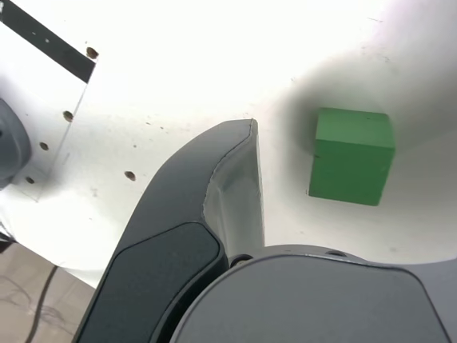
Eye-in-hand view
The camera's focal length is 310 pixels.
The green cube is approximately 0.040 meters in width.
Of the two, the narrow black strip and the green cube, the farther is the narrow black strip.
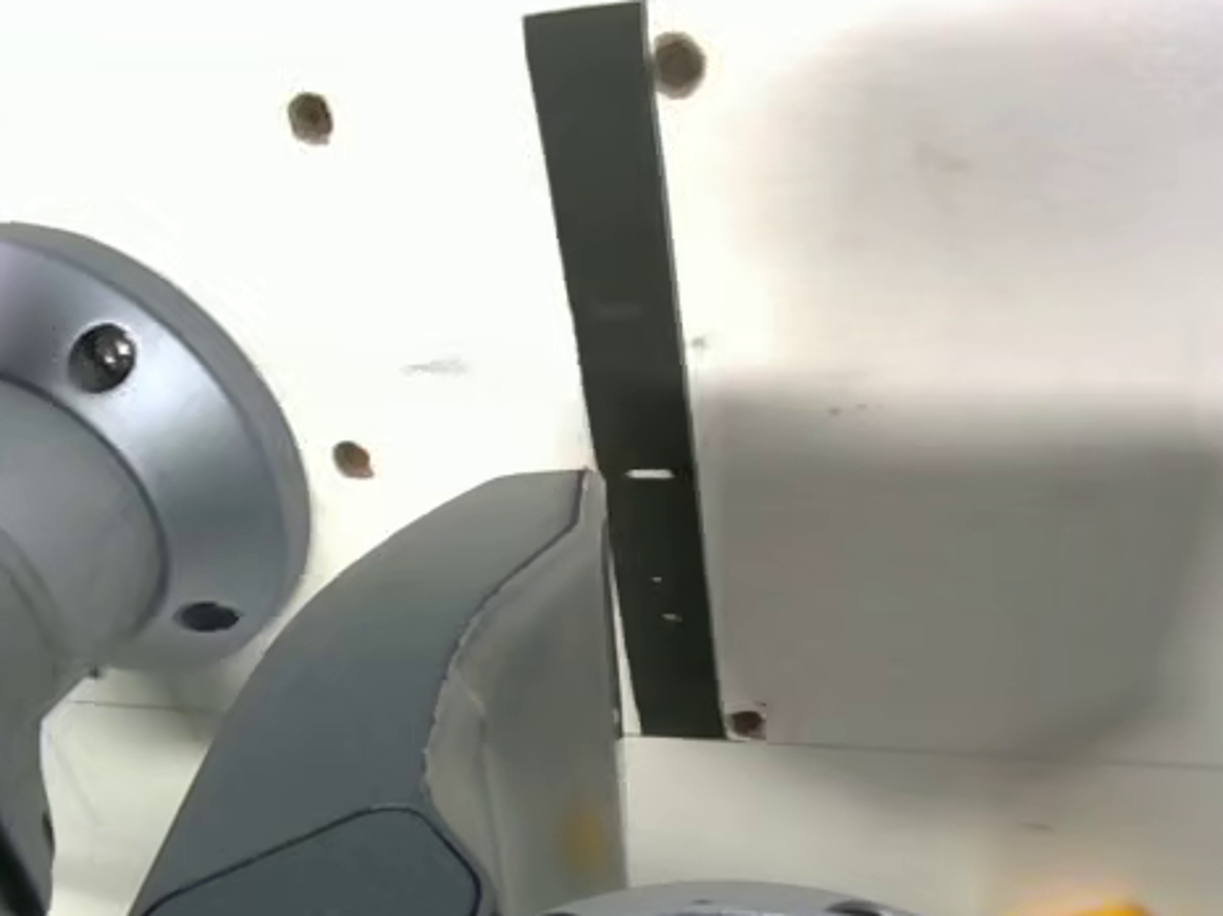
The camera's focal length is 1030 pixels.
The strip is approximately 0.019 meters in width.
